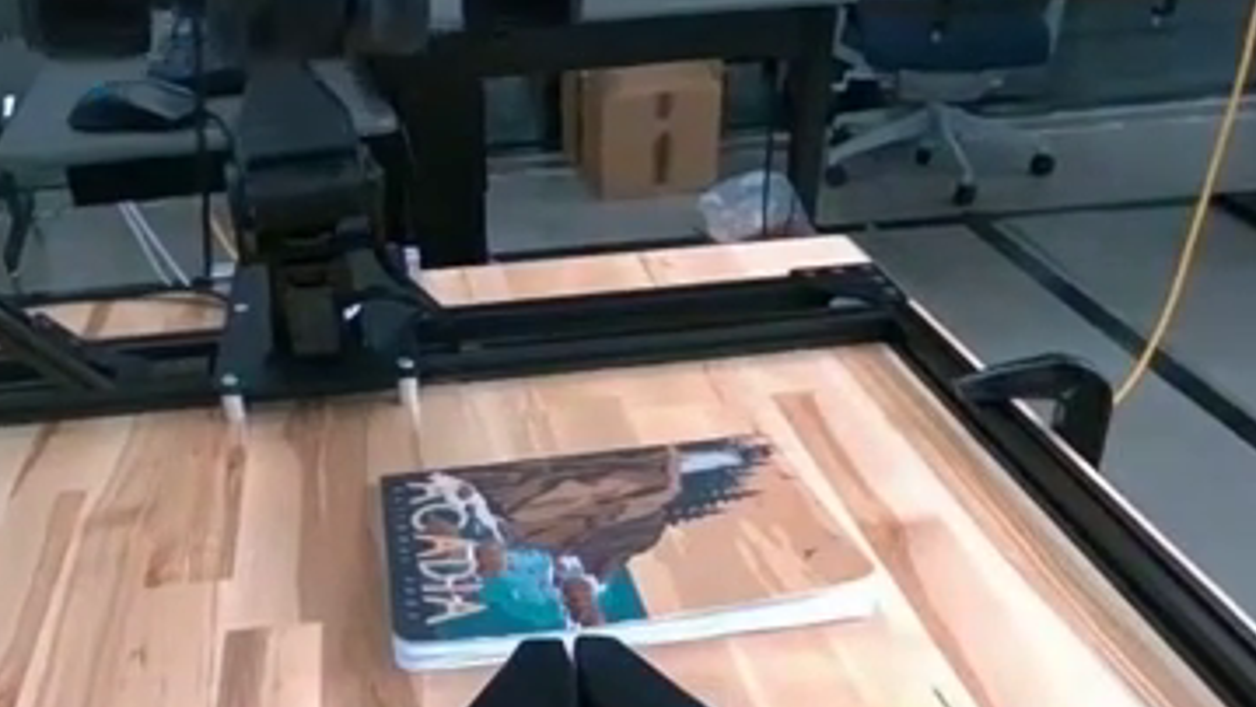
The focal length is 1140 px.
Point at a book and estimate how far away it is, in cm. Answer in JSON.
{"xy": [648, 544], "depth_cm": 54.4}
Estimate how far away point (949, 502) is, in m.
0.57
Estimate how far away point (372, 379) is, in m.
0.69
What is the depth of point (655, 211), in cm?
302.9
